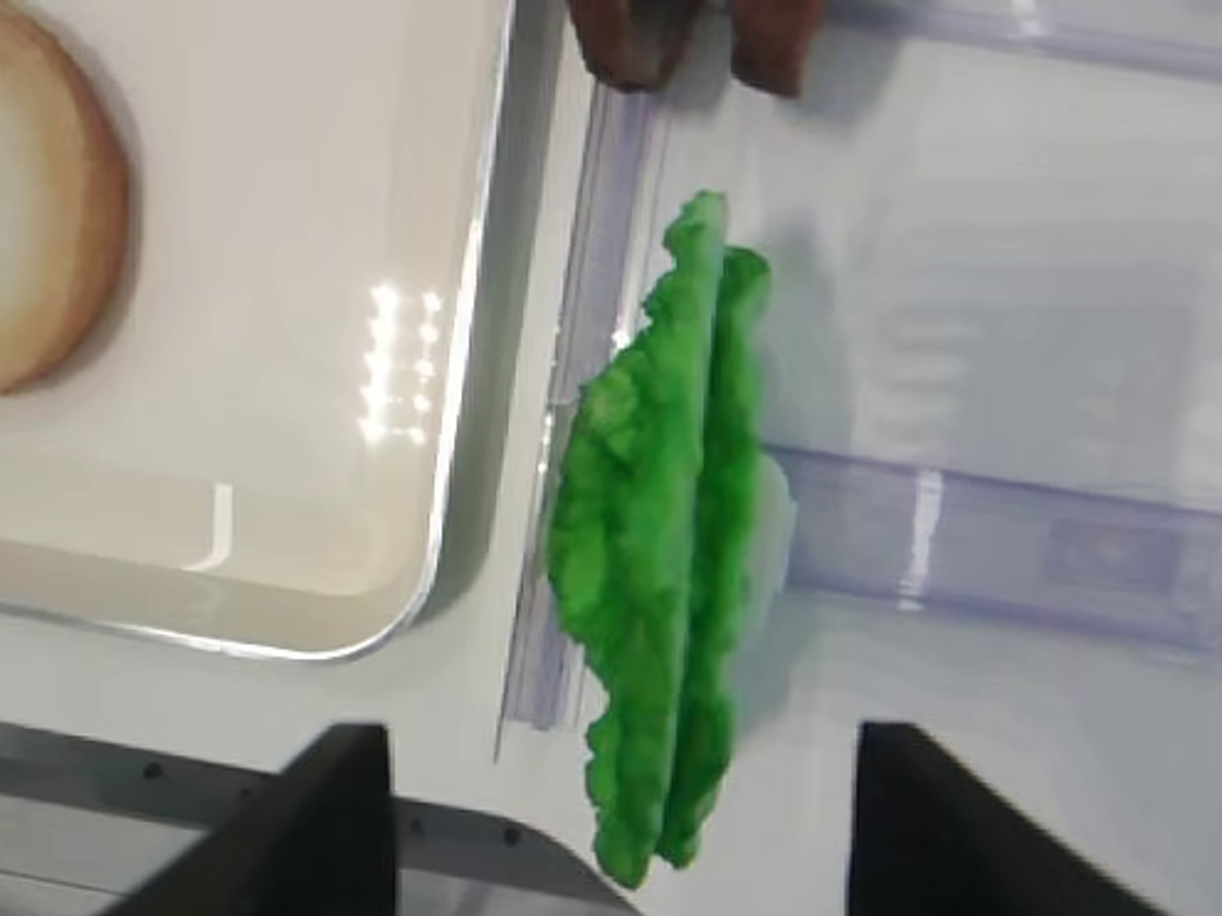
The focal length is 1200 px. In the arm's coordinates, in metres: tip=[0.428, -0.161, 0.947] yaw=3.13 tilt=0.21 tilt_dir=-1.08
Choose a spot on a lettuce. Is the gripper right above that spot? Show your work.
Lettuce: at (665, 556)
Spot straight below the gripper: (650, 681)
Offset right in the image ≈ 0.002 m
Offset up in the image ≈ 0.017 m
Image right, in the arm's axes = (cos(yaw), sin(yaw)) = (cos(3.13), sin(3.13)) = (-1.000, 0.012)
Image up, in the arm's axes = (-sin(yaw), cos(yaw)) = (-0.012, -1.000)
Move = offset right × image right + offset up × image up = 0.002 × (-1.000, 0.012) + 0.017 × (-0.012, -1.000) = (-0.002, -0.017) m
Goal = tip + move = (0.428, -0.161) + (-0.002, -0.017) = (0.426, -0.178) m
Length of the move = √((-0.002)² + (-0.017)²) = 0.017 m
Lined up (within 0.02 m)? 0.017 < 0.02, so yes
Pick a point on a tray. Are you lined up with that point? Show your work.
Tray: at (322, 371)
Spot straight below the gripper: (650, 681)
Offset right in the image ≈ -0.087 m
Offset up in the image ≈ 0.034 m
Image right, in the arm's axes = (cos(yaw), sin(yaw)) = (cos(3.13), sin(3.13)) = (-1.000, 0.012)
Image up, in the arm's axes = (-sin(yaw), cos(yaw)) = (-0.012, -1.000)
Move = offset right × image right + offset up × image up = -0.087 × (-1.000, 0.012) + 0.034 × (-0.012, -1.000) = (0.087, -0.035) m
Goal = tip + move = (0.428, -0.161) + (0.087, -0.035) = (0.515, -0.196) m
Length of the move = √(0.087² + (-0.035)²) = 0.094 m
Lined up (within 0.02 m)? 0.094 ≥ 0.02, so no
